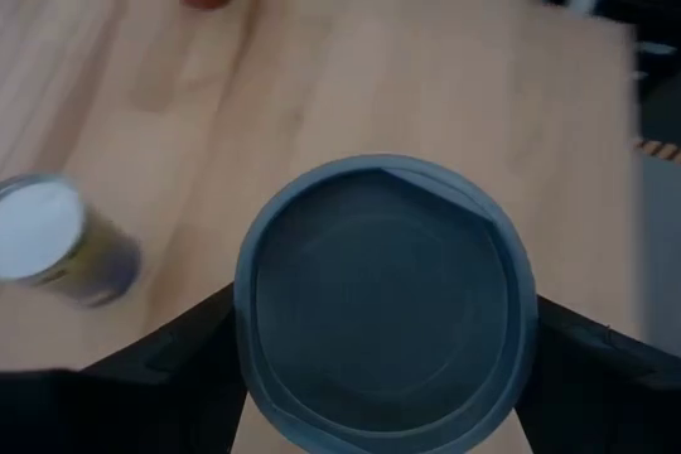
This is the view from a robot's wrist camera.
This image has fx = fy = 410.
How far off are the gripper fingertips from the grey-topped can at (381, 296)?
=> ~1.2 centimeters.
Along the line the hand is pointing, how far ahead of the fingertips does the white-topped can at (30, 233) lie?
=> ~13.3 centimeters.
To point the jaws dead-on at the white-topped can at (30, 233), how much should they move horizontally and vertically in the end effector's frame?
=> Left 20.0 centimeters, down 3.0 centimeters.
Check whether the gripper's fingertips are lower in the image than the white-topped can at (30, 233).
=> Yes.
